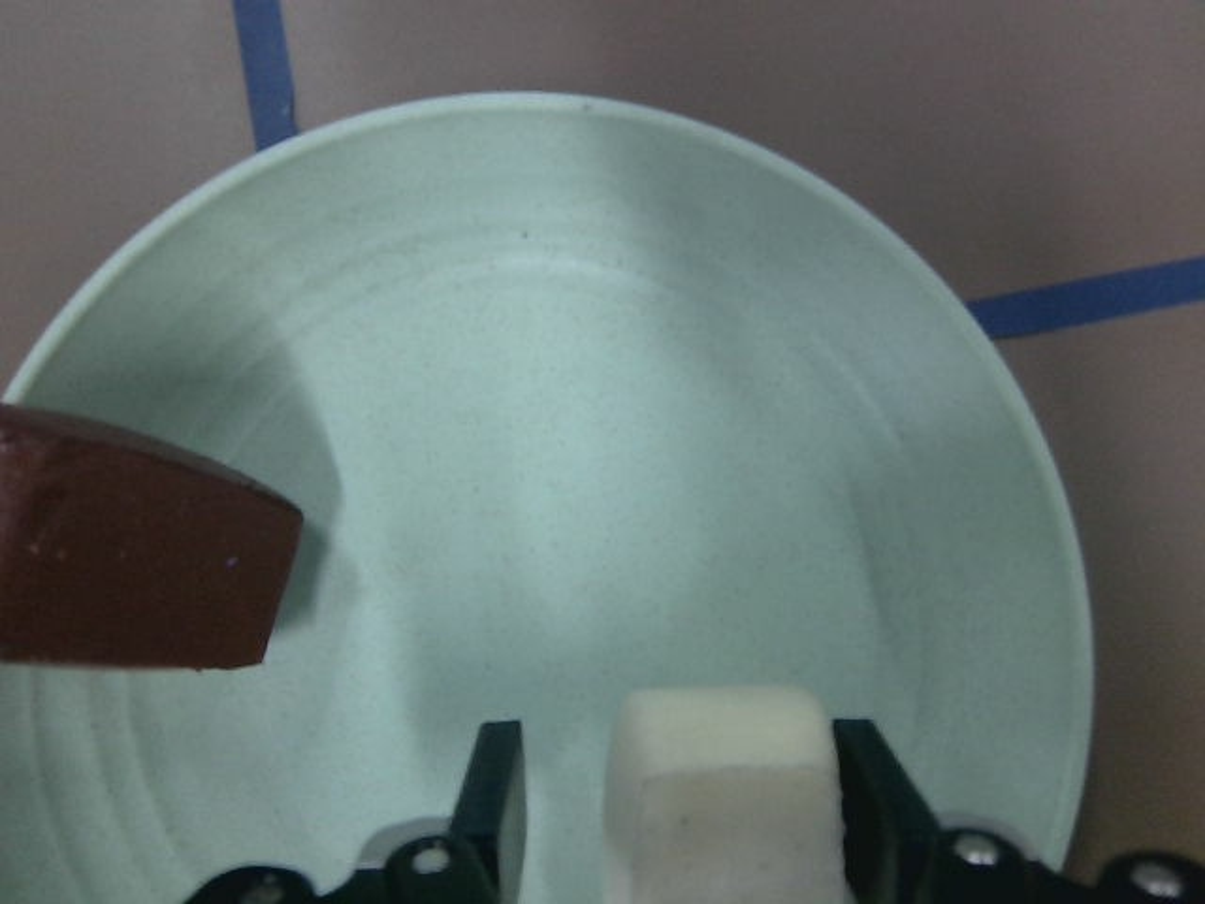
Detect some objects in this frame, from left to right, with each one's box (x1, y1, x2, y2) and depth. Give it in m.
light green plate: [0, 96, 1090, 904], 0.175 m
dark red block: [0, 405, 301, 669], 0.126 m
blue tape strip: [233, 0, 297, 151], 0.187 m
blue tape strip: [968, 258, 1205, 339], 0.186 m

